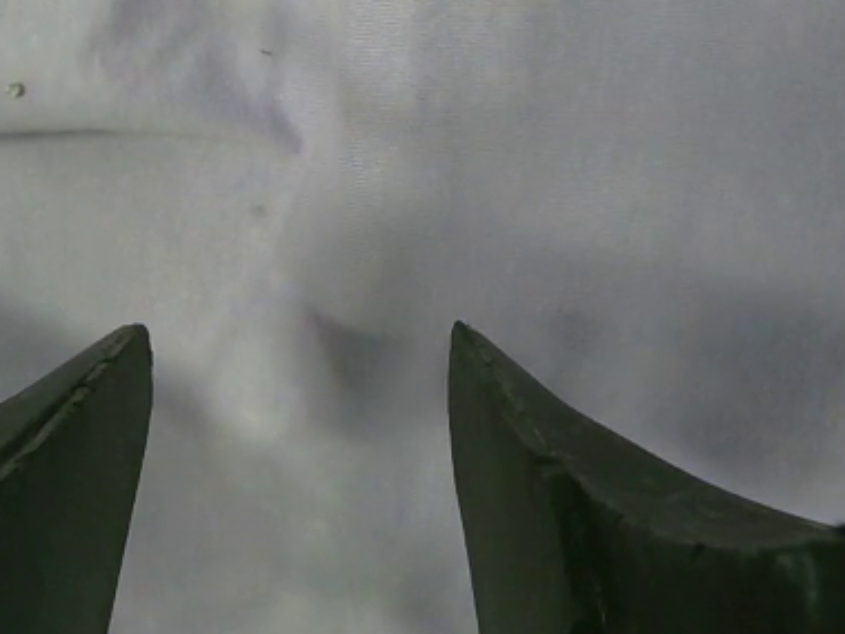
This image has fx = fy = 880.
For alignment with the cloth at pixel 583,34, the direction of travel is right.
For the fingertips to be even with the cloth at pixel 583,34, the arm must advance 6 centimeters.
